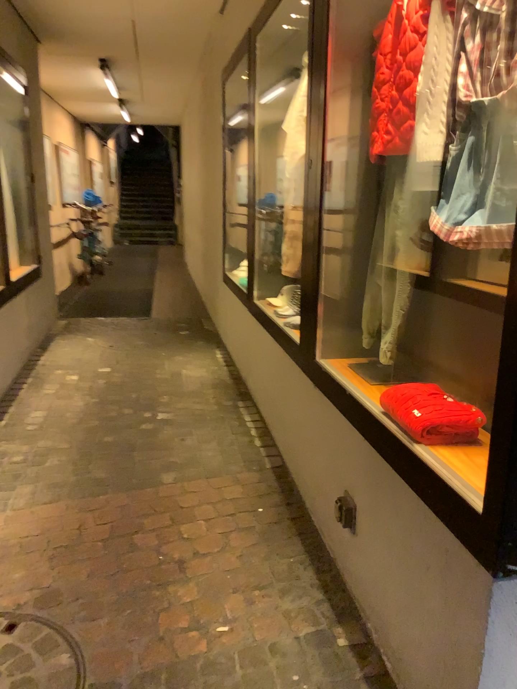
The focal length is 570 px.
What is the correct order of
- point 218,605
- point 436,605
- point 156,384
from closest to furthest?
point 436,605 → point 218,605 → point 156,384

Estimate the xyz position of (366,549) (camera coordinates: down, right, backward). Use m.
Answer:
(0.62, 0.32, -1.68)

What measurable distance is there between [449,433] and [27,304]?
148 inches

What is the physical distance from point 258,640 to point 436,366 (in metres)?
0.97

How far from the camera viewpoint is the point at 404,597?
1.43 m

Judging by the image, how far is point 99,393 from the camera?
12.0ft

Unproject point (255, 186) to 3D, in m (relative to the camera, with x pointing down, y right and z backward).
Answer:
(-0.91, -0.01, -3.44)

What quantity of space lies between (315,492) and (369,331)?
0.65 meters

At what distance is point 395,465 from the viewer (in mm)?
1458

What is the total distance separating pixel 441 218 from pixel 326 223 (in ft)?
2.13

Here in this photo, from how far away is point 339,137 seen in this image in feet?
6.60

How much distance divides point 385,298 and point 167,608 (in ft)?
3.95

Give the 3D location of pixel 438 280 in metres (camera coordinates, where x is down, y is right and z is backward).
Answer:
(-0.17, 0.55, -1.74)

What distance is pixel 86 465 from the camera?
8.84 ft

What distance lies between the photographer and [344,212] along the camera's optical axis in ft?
6.79

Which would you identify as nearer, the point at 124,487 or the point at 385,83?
the point at 385,83

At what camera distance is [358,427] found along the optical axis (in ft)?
5.61

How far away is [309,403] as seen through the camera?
2199 mm

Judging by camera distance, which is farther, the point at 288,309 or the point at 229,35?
the point at 229,35

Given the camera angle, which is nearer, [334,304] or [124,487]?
[334,304]

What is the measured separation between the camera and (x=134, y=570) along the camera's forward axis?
6.46ft

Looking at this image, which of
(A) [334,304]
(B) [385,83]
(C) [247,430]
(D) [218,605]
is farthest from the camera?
(C) [247,430]

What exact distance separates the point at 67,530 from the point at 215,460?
2.70 ft
